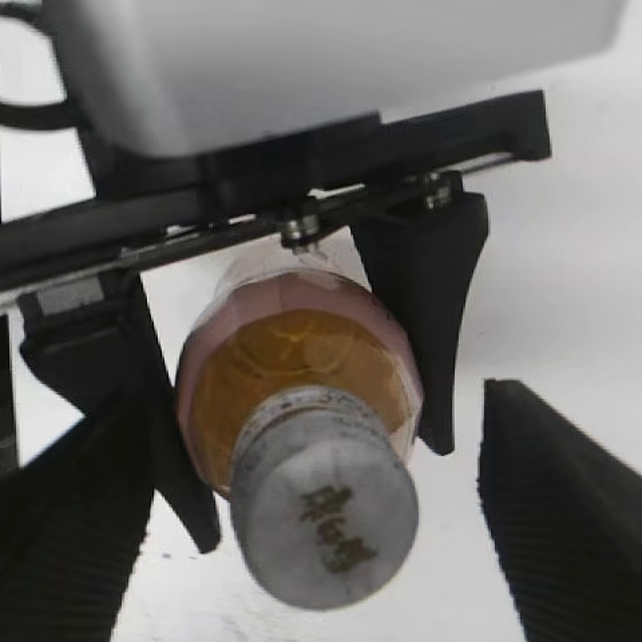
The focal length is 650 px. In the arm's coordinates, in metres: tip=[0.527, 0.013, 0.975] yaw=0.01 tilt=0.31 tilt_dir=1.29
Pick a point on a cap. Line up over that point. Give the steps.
Cap: pixel (321, 516)
Going straight down, the gripper lands at: (322, 434)
Offset right in the image ~ -0.003 m
Offset up in the image ~ -0.006 m
Image right, in the arm's axes = (cos(yaw), sin(yaw)) = (cos(0.01), sin(0.01)) = (1.000, 0.010)
Image up, in the arm's axes = (-sin(yaw), cos(yaw)) = (-0.010, 1.000)
Move = offset right * image right + offset up * image up = -0.003 * (1.000, 0.010) + (-0.006) * (-0.010, 1.000) = (-0.003, -0.006) m
New position = tip + move = (0.527, 0.013) + (-0.003, -0.006) = (0.524, 0.007) m
Distance to move = sqrt((-0.003)**2 + (-0.006)**2) = 0.007 m
Lined up to begin with (within 0.02 m)? 0.007 < 0.02, so yes
